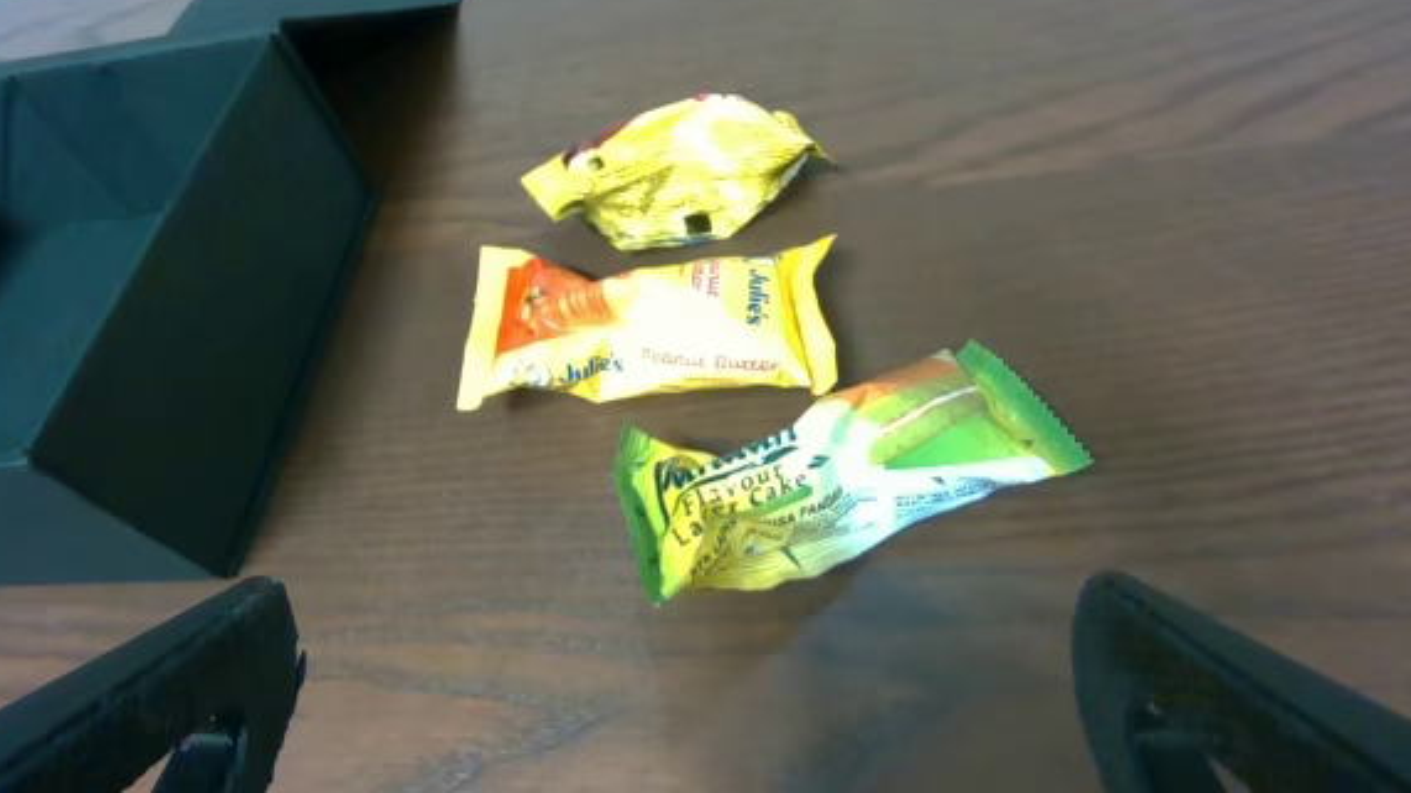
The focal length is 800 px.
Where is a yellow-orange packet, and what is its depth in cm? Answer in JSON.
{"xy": [658, 317], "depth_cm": 25.6}
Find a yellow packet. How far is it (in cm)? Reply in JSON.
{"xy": [678, 166], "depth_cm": 29.4}
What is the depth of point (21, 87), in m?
0.316
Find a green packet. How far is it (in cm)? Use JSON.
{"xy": [841, 470], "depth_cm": 20.5}
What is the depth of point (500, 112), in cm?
37.3
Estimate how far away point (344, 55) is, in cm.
43.3
